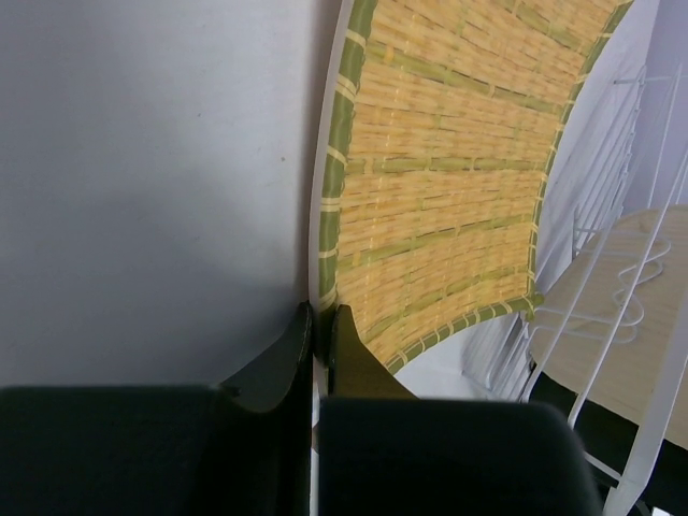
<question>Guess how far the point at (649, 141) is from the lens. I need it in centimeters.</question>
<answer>59.6 centimeters.</answer>
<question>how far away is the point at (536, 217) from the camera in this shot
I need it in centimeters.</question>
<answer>27.4 centimeters.</answer>
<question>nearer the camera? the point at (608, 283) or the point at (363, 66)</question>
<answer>The point at (363, 66).</answer>
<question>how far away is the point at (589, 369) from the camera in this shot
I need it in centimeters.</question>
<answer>29.4 centimeters.</answer>
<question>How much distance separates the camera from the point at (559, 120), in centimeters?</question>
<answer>25.8 centimeters.</answer>
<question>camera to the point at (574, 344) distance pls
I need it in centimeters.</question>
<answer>31.9 centimeters.</answer>
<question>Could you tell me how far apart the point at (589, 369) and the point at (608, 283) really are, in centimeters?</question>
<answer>8.2 centimeters.</answer>
